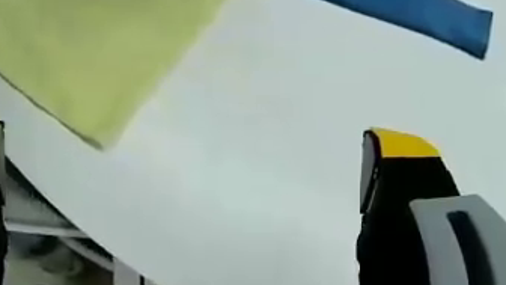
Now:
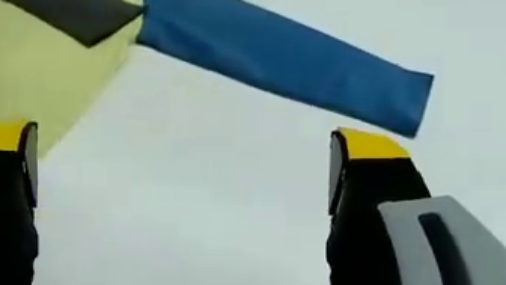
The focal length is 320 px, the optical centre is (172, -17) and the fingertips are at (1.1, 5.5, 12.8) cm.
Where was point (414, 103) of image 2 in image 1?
[479, 31]
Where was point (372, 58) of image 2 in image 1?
out of view
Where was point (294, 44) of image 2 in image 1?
out of view
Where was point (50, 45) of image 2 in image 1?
out of view
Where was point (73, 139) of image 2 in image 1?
[181, 71]
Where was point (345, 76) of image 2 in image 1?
[422, 5]
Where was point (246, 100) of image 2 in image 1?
[346, 20]
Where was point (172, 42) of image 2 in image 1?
out of view
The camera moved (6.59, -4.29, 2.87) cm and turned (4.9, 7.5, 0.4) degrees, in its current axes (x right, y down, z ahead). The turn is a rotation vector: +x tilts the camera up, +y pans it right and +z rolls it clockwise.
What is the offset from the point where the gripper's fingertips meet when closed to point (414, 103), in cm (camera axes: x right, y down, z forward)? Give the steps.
Same point in image 1: (479, 31)
Lens distortion: too large to triangulate
Estimated depth ≈ 21.5 cm
Right of the camera ≈ 22.1 cm
Down from the camera ≈ 11.0 cm
From the fingertips = (right, down, depth) − fingertips = (22.1, 11.0, 21.5) − (1.1, 5.5, 12.8) = (21.0, 5.5, 8.7) cm
Between the fingers? no
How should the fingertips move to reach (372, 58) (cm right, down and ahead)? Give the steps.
Same point in image 1: out of view, so can't triangulate
Estimated depth ≈ 28.0 cm
Right of the camera ≈ 20.9 cm
Down from the camera ≈ 7.8 cm
From the fingertips = (right, down, depth) − fingertips = (20.9, 7.8, 28.0) − (1.1, 5.5, 12.8) = (19.8, 2.3, 15.2) cm
Between the fingers? no
